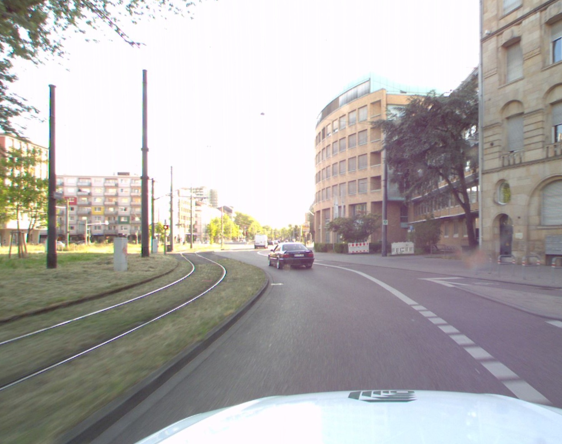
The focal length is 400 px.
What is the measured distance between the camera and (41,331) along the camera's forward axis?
24.4ft

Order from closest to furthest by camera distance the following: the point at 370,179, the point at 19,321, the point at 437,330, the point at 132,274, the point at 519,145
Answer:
the point at 437,330 < the point at 19,321 < the point at 132,274 < the point at 519,145 < the point at 370,179

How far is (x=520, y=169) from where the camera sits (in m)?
19.9

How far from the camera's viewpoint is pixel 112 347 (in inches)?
239

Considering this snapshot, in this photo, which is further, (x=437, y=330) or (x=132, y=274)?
(x=132, y=274)

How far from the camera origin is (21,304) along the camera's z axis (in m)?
9.59

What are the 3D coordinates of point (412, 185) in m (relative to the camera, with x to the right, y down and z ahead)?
(9.28, -2.53, 27.12)

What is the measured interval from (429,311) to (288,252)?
45.2 ft

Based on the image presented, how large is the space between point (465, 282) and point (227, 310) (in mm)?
8361

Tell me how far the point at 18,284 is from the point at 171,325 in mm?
6598

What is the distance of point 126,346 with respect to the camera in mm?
6208

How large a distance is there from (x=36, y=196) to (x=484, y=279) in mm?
22362

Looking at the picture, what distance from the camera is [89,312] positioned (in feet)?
31.4

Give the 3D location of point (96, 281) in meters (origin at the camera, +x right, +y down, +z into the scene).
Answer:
(-5.28, 1.80, 13.81)

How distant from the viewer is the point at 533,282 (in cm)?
1205

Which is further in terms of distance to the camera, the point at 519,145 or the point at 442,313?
the point at 519,145

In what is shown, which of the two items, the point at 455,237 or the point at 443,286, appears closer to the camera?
the point at 443,286

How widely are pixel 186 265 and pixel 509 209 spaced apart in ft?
61.7

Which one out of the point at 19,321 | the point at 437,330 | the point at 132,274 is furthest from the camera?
the point at 132,274

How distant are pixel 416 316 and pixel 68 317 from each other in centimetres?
669

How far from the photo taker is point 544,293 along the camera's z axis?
8.93m

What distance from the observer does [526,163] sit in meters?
19.5

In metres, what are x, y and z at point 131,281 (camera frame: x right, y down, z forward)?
(-4.56, 1.94, 14.58)
